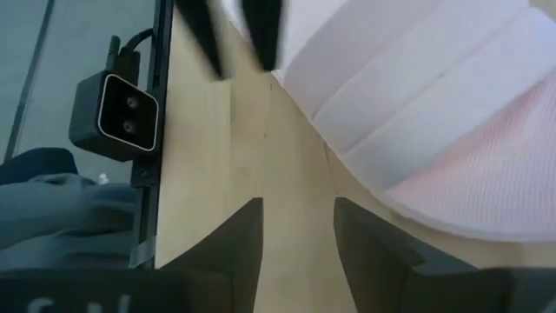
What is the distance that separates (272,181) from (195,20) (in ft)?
0.391

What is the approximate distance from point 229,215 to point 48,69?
2.247m

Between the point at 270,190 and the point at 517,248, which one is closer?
the point at 517,248

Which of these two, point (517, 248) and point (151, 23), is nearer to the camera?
point (517, 248)

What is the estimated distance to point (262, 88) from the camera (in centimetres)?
19.4

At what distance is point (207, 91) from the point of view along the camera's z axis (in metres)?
0.211

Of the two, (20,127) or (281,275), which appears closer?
(281,275)

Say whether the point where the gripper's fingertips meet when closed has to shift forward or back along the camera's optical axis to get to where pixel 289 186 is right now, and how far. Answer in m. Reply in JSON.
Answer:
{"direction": "forward", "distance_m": 0.058}

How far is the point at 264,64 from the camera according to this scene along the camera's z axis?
0.229 ft

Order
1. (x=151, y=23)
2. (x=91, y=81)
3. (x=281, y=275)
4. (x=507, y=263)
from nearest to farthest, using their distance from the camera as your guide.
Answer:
(x=507, y=263), (x=281, y=275), (x=91, y=81), (x=151, y=23)

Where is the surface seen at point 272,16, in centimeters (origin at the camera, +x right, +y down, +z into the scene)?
(-0.1, -3.2, 6.4)

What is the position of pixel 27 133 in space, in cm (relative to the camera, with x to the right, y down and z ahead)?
(-147.6, -14.6, 165.2)

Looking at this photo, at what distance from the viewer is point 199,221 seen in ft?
0.592

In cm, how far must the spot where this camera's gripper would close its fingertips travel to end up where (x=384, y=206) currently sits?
6.0

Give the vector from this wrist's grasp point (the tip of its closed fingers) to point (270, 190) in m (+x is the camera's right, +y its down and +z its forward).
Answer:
(-0.014, 0.001, 0.061)

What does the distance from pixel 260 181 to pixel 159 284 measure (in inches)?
5.50

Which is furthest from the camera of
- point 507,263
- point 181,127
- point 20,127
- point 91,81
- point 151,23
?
point 20,127

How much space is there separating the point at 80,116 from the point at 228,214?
0.108 meters

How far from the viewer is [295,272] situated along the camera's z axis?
151 millimetres

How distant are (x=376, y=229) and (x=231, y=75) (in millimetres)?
165

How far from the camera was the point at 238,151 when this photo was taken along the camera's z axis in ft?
0.610

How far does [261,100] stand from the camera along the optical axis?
0.629ft

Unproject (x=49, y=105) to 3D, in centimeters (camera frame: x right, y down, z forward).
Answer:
(-135.2, -31.3, 166.4)

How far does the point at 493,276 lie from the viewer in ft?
0.127

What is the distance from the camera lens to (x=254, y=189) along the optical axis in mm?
174

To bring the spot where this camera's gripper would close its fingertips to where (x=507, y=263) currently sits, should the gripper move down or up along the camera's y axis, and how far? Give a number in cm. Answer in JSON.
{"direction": "down", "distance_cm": 2.7}

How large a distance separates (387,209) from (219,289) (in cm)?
11.9
